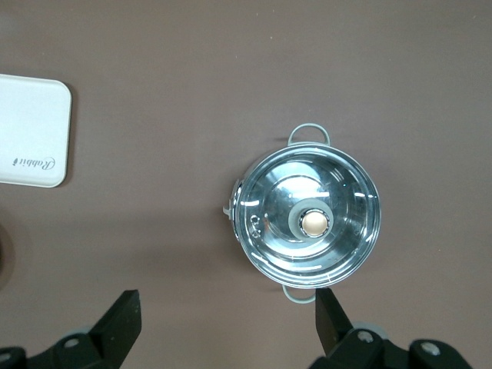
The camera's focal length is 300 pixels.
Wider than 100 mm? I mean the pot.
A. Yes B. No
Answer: A
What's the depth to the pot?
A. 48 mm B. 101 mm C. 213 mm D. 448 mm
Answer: D
